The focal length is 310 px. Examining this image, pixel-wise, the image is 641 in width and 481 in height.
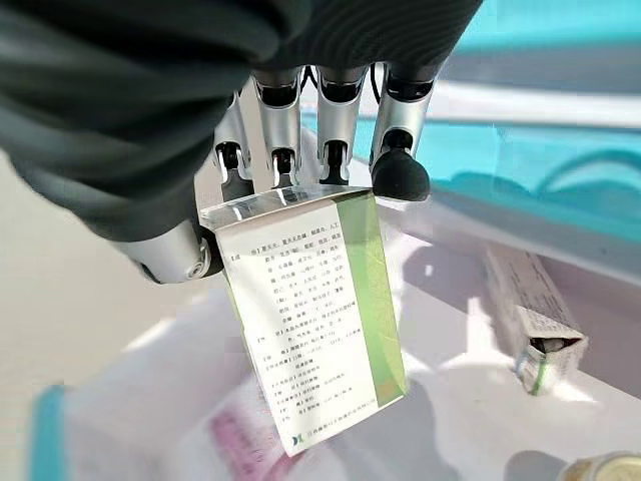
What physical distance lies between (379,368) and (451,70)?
149 mm

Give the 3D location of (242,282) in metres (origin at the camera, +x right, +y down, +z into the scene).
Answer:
(-0.017, 0.009, 0.073)

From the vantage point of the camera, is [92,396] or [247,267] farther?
[92,396]

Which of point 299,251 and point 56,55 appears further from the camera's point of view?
point 299,251

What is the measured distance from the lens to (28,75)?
3.1 cm

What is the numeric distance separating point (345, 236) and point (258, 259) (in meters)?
0.022

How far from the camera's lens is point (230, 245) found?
0.071 meters

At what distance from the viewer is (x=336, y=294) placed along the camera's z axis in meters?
0.081

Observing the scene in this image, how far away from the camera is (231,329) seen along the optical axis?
0.912 ft

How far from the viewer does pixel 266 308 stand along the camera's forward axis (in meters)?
0.076

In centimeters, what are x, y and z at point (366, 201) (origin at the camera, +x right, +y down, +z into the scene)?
(1.3, -1.0, 7.9)

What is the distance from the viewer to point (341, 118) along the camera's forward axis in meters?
0.109

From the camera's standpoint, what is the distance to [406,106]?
0.093m

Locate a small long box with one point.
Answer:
(531, 315)

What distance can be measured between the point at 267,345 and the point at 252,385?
231 millimetres

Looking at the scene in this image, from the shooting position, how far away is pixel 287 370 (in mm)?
82

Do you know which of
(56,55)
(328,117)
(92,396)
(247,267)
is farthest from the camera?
(92,396)
